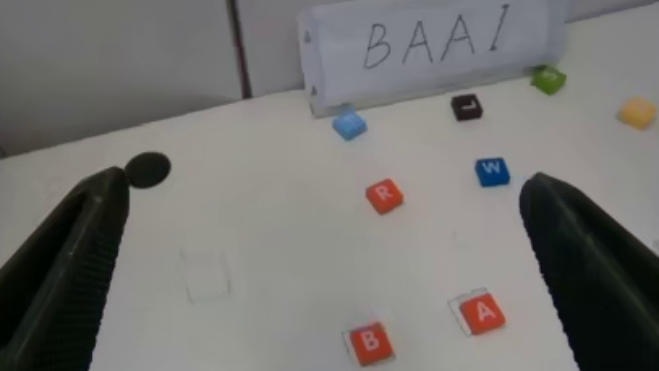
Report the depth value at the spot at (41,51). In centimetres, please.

~56.5 cm.

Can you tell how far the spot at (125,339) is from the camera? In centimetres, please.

~49.4 cm.

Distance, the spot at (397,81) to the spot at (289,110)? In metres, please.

~0.144 m.

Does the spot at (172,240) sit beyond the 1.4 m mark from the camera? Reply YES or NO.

NO.

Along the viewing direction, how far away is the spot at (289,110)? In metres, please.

~0.689 m.

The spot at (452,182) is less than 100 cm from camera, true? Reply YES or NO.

YES.

